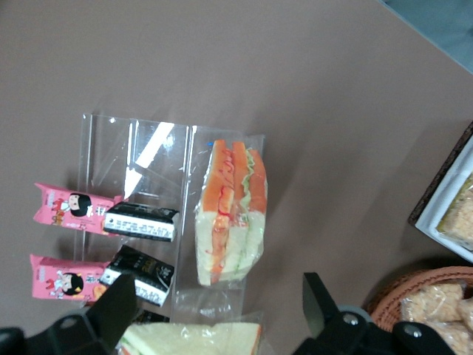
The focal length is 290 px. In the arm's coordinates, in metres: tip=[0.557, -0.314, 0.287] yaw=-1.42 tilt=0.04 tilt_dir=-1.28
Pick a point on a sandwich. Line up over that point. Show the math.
Sandwich: pixel (228, 215)
Spot straight below the gripper: (223, 239)
Gap right in the picture ≈ 0.004 m
Gap up in the picture ≈ 0.021 m
Picture right, in the arm's axes = (cos(yaw), sin(yaw)) = (cos(-1.42), sin(-1.42)) = (0.150, -0.989)
Picture up, in the arm's axes = (-sin(yaw), cos(yaw)) = (0.989, 0.150)
Move = gap right × picture right + gap up × picture up = 0.004 × (0.150, -0.989) + 0.021 × (0.989, 0.150) = (0.021, -0.001) m
New position = tip + move = (0.557, -0.314) + (0.021, -0.001) = (0.578, -0.315) m
Length of the move = √(0.021² + (-0.001)²) = 0.021 m
Lined up before moving (within 0.02 m)? 0.021 ≥ 0.02, so no
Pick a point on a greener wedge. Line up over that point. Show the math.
Greener wedge: pixel (192, 340)
Spot straight below the gripper: (223, 239)
Gap right in the picture ≈ -0.036 m
Gap up in the picture ≈ -0.125 m
Picture right, in the arm's axes = (cos(yaw), sin(yaw)) = (cos(-1.42), sin(-1.42)) = (0.150, -0.989)
Picture up, in the arm's axes = (-sin(yaw), cos(yaw)) = (0.989, 0.150)
Move = gap right × picture right + gap up × picture up = -0.036 × (0.150, -0.989) + (-0.125) × (0.989, 0.150) = (-0.129, 0.017) m
New position = tip + move = (0.557, -0.314) + (-0.129, 0.017) = (0.428, -0.297) m
Length of the move = √((-0.129)² + 0.017²) = 0.130 m
Lined up before moving (within 0.02 m)? 0.130 ≥ 0.02, so no
